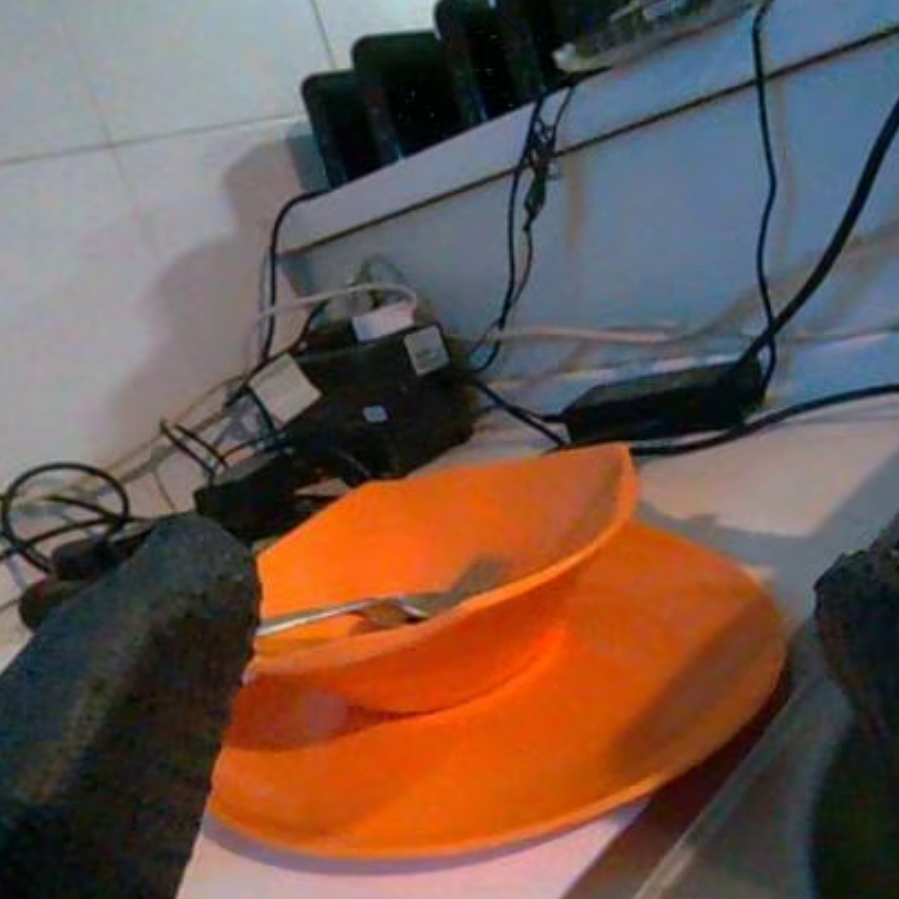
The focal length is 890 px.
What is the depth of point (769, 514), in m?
0.435
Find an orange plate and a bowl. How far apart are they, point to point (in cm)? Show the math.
Orange plate: pixel (667, 660), depth ≈ 32.1 cm
Bowl: pixel (528, 521), depth ≈ 40.6 cm
Difference across the image ≈ 6.7 cm
Depth difference = 40.6 - 32.1 = 8.5 cm
Total distance = √(difference across the image² + depth difference²) = √(6.7² + 8.5²) = 10.8 cm
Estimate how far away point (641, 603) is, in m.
0.368
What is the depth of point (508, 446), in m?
0.693
